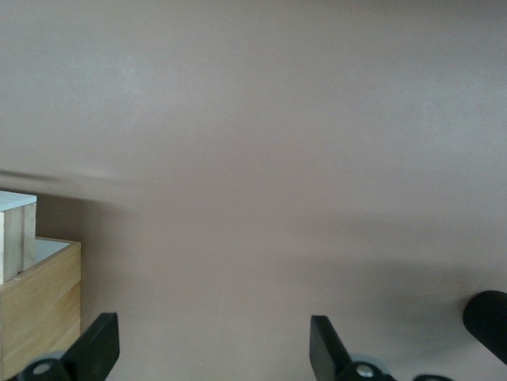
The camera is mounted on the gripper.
Which way is the box at pixel <1, 218> from the fingertips, left or right, and how far? Tell me briefly.
=> Just about 28.4 cm left.
The box at pixel <1, 218> — how far ahead of the fingertips along the approach axis? Tell me briefly.
=> About 24.7 cm.
In the robot's wrist image, does the tool tip move up or down to aim at the box at pixel <1, 218>? Answer in a sentence.
=> Shift up, then it points at the box at pixel <1, 218>.
